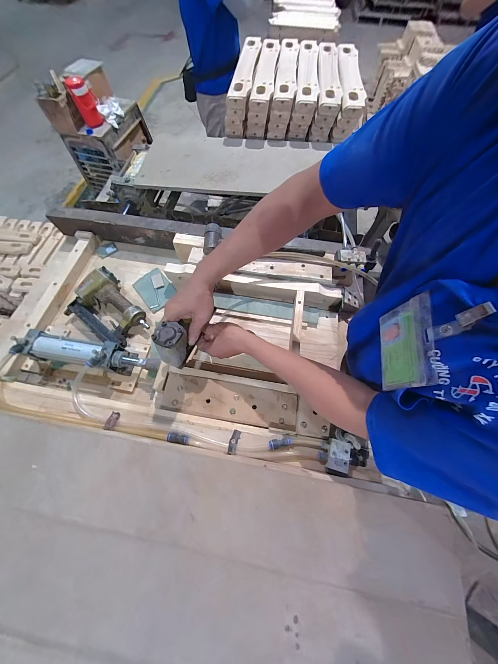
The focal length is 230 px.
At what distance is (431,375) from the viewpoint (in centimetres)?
22.5

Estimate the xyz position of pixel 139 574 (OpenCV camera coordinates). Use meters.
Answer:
(-0.146, 0.324, 0.306)

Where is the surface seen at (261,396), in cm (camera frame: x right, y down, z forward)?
(2.7, 13.8, 49.2)

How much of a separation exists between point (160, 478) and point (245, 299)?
1.475 ft

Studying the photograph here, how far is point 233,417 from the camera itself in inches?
18.62

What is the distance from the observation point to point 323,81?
76.8 centimetres

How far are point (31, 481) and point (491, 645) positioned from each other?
3.517 ft

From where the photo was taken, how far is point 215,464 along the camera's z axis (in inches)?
14.41

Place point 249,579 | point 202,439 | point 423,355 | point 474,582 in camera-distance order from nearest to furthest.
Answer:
1. point 423,355
2. point 249,579
3. point 202,439
4. point 474,582

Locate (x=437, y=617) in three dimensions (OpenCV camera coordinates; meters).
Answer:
(0.237, 0.360, 0.289)

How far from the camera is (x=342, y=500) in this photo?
1.102 feet

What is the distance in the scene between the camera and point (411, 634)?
0.28 metres

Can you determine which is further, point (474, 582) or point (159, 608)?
point (474, 582)

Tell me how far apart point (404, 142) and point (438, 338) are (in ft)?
0.71

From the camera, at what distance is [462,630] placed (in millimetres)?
282

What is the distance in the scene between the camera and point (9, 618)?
0.948 ft

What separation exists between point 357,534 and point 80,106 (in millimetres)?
2230

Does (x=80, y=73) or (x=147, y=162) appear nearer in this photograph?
(x=147, y=162)

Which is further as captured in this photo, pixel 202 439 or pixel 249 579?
pixel 202 439

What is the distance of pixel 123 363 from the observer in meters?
0.54

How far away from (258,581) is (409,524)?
0.22 metres

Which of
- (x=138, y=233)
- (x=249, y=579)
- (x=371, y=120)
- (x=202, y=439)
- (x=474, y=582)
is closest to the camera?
(x=371, y=120)

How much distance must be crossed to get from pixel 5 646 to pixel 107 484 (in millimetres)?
182
